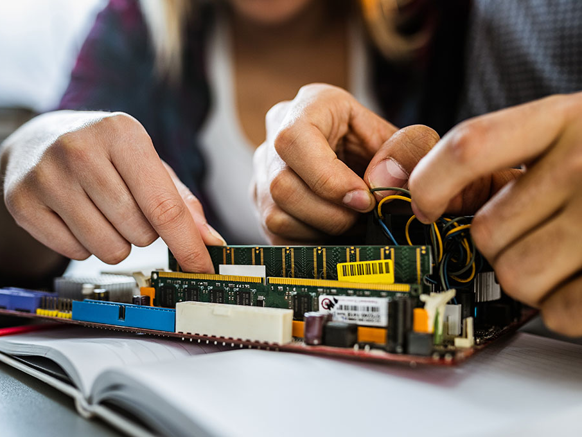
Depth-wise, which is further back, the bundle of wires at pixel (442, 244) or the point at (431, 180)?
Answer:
Of the pair the bundle of wires at pixel (442, 244) and the point at (431, 180), the one farther out is the bundle of wires at pixel (442, 244).
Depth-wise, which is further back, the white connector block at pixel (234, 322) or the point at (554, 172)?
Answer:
Of the pair the white connector block at pixel (234, 322) and the point at (554, 172), the one farther out is the white connector block at pixel (234, 322).
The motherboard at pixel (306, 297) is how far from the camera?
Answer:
As far as I can tell, the motherboard at pixel (306, 297) is 28.2cm from the camera.
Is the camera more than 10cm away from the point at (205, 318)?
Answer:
Yes.
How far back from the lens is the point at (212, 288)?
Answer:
The range from the camera to the point at (212, 288) is 31.1cm.
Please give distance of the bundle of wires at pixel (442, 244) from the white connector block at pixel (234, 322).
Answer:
The direct distance between the bundle of wires at pixel (442, 244) and the white connector block at pixel (234, 322) works out to 10.9cm.
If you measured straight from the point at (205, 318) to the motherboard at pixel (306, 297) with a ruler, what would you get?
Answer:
The distance of the point at (205, 318) from the motherboard at pixel (306, 297) is about 5.1cm.
